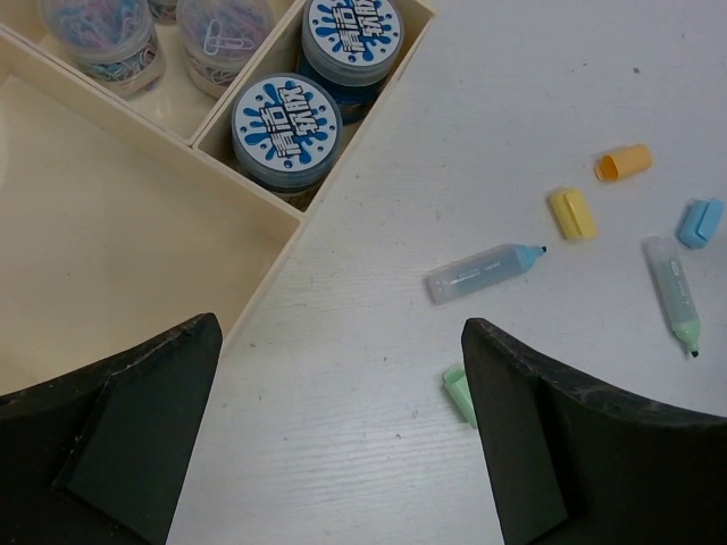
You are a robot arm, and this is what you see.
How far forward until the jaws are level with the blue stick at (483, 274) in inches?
5.3 inches
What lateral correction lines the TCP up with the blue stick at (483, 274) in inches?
right 4.0 inches
